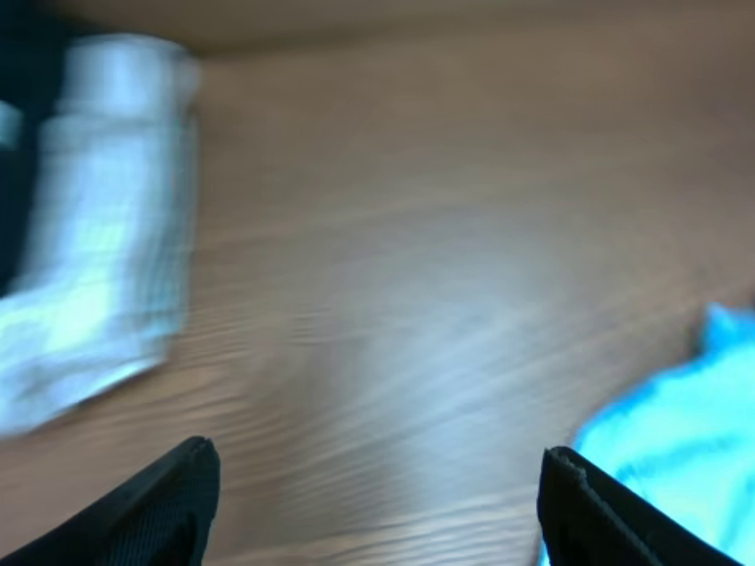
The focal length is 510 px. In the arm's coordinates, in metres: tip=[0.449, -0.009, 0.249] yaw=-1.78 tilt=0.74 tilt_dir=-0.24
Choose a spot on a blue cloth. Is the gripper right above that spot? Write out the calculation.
Blue cloth: at (743, 441)
Going straight down, the gripper lands at: (367, 443)
Offset right in the image ≈ 0.261 m
Offset up in the image ≈ 0.004 m
Image right, in the arm's axes = (cos(yaw), sin(yaw)) = (cos(-1.78), sin(-1.78)) = (-0.208, -0.978)
Image up, in the arm's axes = (-sin(yaw), cos(yaw)) = (0.978, -0.208)
Move = offset right × image right + offset up × image up = 0.261 × (-0.208, -0.978) + 0.004 × (0.978, -0.208) = (-0.050, -0.256) m
New position = tip + move = (0.449, -0.009) + (-0.050, -0.256) = (0.399, -0.265) m
Length of the move = √((-0.050)² + (-0.256)²) = 0.261 m
Lined up (within 0.02 m)? 0.261 ≥ 0.02, so no
